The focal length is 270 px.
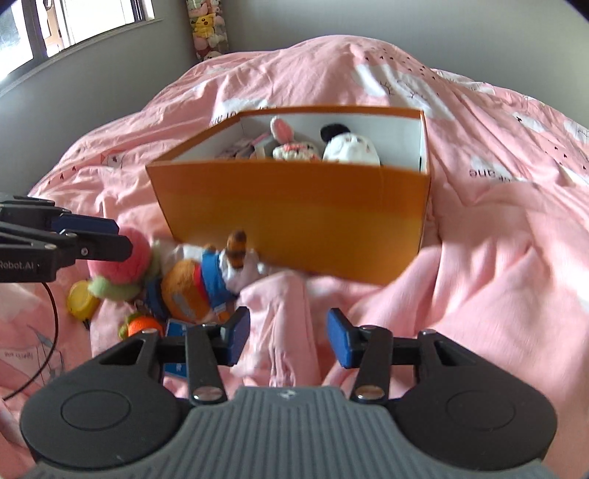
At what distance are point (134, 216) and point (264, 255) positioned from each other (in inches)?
8.62

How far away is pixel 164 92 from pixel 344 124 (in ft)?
2.604

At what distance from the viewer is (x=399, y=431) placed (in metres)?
0.041

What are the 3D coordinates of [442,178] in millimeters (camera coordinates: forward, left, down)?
(368, -233, -106)

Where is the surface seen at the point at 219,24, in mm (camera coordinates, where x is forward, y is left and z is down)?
(1576, 554, -1747)

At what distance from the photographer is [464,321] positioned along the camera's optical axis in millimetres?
147

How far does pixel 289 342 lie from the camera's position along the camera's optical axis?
190 millimetres

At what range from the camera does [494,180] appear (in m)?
0.350

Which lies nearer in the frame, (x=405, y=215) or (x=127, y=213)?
(x=405, y=215)

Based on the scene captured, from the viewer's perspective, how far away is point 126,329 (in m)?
0.253

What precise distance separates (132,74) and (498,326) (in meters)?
2.006

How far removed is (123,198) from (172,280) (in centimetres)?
23.2

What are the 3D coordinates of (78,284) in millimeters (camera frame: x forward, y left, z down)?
(301, 297, 51)

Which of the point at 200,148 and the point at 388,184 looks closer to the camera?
the point at 388,184

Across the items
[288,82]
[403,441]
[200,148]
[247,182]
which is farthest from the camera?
[288,82]

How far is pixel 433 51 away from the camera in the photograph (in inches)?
53.64

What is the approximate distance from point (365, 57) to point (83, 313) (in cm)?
74.1

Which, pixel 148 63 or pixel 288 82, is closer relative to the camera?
pixel 288 82

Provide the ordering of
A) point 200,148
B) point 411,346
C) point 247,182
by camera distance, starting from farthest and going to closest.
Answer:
point 200,148 > point 247,182 > point 411,346

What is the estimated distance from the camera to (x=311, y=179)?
0.213 meters

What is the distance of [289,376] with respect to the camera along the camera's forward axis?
0.181 m

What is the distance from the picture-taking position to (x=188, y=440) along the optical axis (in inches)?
1.50

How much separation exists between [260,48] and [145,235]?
215.7 cm
